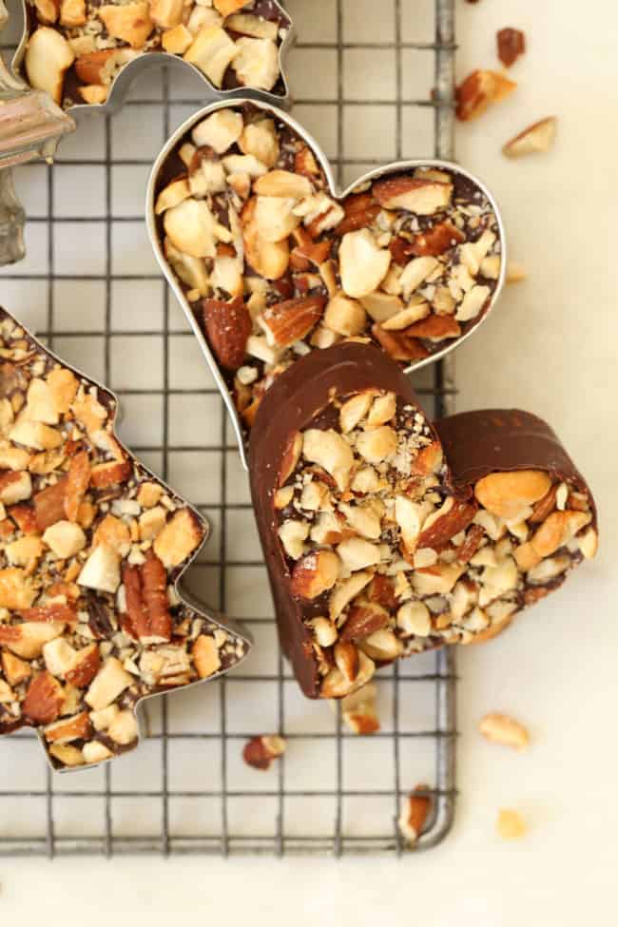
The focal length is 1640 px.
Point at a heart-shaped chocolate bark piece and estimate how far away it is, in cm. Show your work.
Location: (314, 249)
Edges: (148, 218), (499, 286)
Apparent span = sqrt((499 - 148)^2 + (286 - 218)^2) = 358 px
True span ≈ 8.1 cm
Depth = focal length * true span / apparent span = 1640 * 8.1 / 358 = 37.1 cm
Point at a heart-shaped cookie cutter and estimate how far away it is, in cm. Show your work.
Location: (335, 194)
Edges: (149, 231), (503, 234)
Apparent span = sqrt((503 - 149)^2 + (234 - 231)^2) = 354 px
True span ≈ 8.0 cm
Depth = focal length * true span / apparent span = 1640 * 8.0 / 354 = 37.1 cm
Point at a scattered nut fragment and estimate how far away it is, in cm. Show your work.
Location: (481, 93)
Edges: (455, 110), (507, 77)
Apparent span = sqrt((507 - 455)^2 + (110 - 77)^2) = 62 px
True span ≈ 1.5 cm
Depth = focal length * true span / apparent span = 1640 * 1.5 / 62 = 39.7 cm
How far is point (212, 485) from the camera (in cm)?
40.2
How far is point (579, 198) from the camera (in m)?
0.40
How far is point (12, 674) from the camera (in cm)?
37.1
